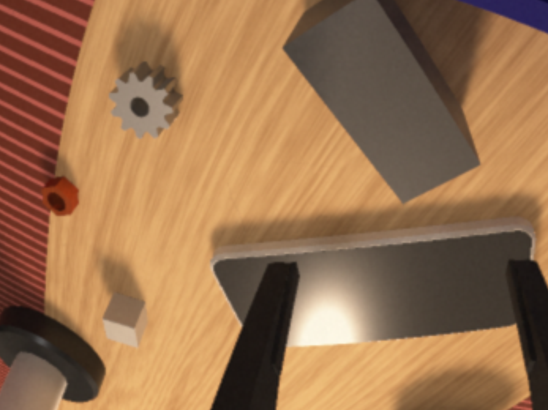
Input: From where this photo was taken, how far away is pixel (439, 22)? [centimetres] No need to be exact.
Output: 13 centimetres.
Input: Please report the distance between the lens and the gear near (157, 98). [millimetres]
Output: 160 millimetres.
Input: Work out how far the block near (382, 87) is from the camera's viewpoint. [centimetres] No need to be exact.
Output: 11 centimetres.
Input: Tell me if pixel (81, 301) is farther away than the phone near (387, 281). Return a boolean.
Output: True
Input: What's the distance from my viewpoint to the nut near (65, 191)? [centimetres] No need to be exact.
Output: 20 centimetres.
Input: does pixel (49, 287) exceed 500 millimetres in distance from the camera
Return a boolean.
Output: False
